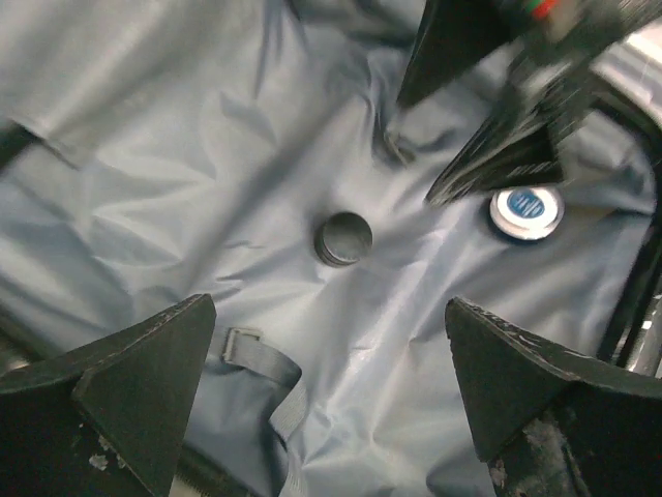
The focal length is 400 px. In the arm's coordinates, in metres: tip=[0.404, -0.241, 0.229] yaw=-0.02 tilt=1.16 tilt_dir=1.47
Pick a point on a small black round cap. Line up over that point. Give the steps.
Small black round cap: at (343, 240)
Where the gripper would land: (285, 341)
Gap right in the picture ~ 0.044 m
Gap up in the picture ~ 0.084 m
Picture right, in the arm's axes = (cos(yaw), sin(yaw)) = (cos(-0.02), sin(-0.02)) = (1.000, -0.020)
Picture up, in the arm's axes = (-sin(yaw), cos(yaw)) = (0.020, 1.000)
Move = gap right * picture right + gap up * picture up = 0.044 * (1.000, -0.020) + 0.084 * (0.020, 1.000) = (0.046, 0.083) m
Target = tip + move = (0.404, -0.241) + (0.046, 0.083) = (0.450, -0.158) m
Length of the move = sqrt(0.046**2 + 0.083**2) = 0.095 m
Lined up to begin with (within 0.02 m)? 0.095 >= 0.02, so no
